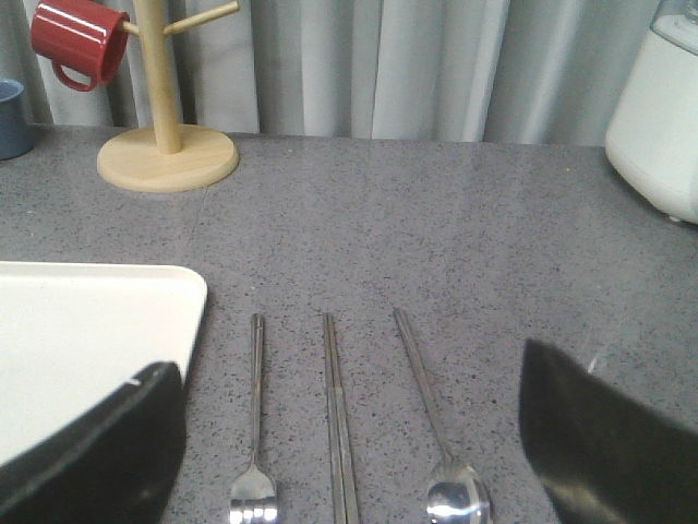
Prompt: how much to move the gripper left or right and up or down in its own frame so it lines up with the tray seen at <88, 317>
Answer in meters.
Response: 0.195 meters left; 0.117 meters down.

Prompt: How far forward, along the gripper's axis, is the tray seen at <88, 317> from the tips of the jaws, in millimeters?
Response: 258 millimeters.

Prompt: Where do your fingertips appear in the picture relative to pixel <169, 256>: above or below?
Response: Below.

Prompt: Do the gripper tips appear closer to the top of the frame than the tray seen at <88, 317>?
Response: No.

